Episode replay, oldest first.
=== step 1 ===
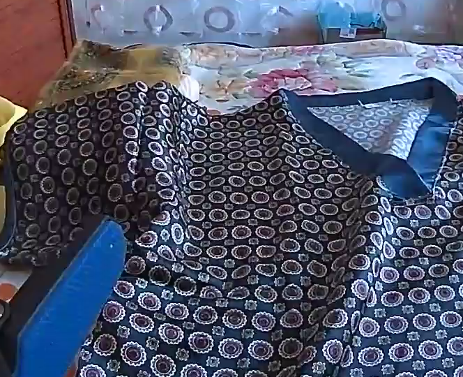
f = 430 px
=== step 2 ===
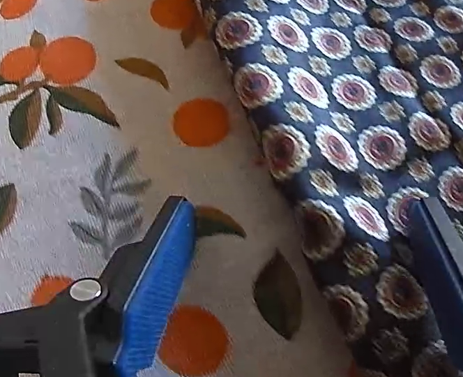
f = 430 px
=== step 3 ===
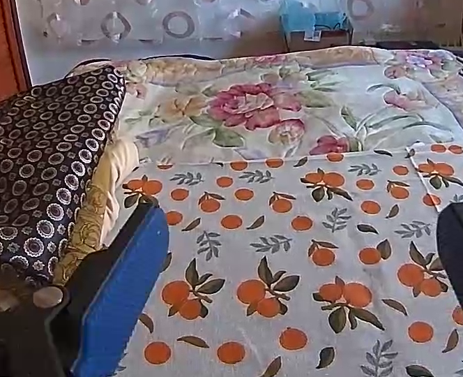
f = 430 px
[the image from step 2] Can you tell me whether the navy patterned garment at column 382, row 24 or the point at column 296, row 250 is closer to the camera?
The point at column 296, row 250 is in front.
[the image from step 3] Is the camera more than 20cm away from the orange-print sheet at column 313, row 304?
Yes.
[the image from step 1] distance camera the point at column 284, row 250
34.0cm or so.
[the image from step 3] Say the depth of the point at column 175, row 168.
Its depth is about 50.9cm.
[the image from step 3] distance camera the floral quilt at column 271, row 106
About 119.7cm.
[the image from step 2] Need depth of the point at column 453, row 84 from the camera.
I'd estimate 14.4cm.
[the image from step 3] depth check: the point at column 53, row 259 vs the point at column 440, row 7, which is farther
The point at column 440, row 7 is further.
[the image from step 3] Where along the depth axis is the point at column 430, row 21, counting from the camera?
About 200.5cm.
